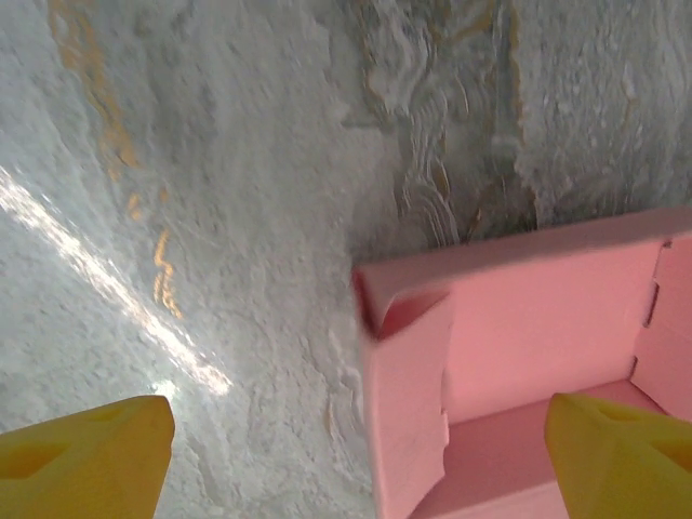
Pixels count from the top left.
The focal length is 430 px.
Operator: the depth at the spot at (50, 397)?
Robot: 15.0 centimeters
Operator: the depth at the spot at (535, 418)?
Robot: 20.7 centimeters
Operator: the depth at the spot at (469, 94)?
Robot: 14.8 centimeters
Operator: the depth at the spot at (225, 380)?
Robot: 16.8 centimeters
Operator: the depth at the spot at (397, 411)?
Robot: 14.3 centimeters
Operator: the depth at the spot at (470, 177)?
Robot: 16.2 centimeters
